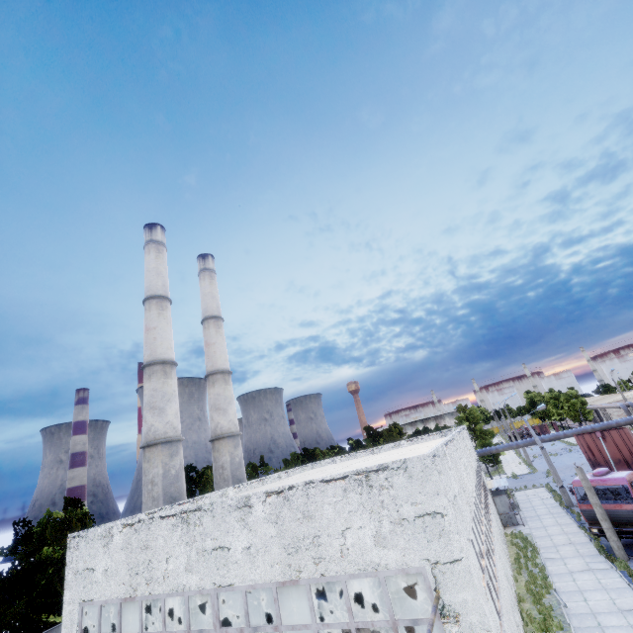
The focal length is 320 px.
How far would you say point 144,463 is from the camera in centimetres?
2278

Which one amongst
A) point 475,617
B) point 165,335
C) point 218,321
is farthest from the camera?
point 218,321

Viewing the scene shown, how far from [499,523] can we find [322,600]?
16.4m

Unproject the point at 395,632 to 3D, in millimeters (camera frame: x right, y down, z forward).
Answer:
(2226, 8947, 8961)

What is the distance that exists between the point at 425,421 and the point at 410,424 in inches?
102

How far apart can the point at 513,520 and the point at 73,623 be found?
29.2 meters

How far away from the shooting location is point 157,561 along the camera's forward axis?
13.1m

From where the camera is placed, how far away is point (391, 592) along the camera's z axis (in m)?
19.5

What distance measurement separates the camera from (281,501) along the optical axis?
11406 millimetres

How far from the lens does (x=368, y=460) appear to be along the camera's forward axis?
27.0m

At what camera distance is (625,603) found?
1355cm

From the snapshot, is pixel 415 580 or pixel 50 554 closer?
pixel 415 580

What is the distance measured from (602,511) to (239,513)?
64.6ft

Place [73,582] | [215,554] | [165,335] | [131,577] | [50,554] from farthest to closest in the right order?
[165,335]
[50,554]
[73,582]
[131,577]
[215,554]

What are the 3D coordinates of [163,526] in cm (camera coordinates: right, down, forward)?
(-648, 891, 1341)

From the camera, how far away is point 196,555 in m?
12.4

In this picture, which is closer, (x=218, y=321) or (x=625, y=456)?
(x=625, y=456)

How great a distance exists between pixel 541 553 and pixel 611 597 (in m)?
6.00

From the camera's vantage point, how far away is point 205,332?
3362 centimetres

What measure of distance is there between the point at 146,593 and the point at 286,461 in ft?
119

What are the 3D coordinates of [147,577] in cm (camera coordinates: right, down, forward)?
(-698, 1079, 1311)

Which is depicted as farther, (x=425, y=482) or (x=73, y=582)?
(x=73, y=582)

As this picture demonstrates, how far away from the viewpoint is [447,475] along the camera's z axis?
1095 centimetres
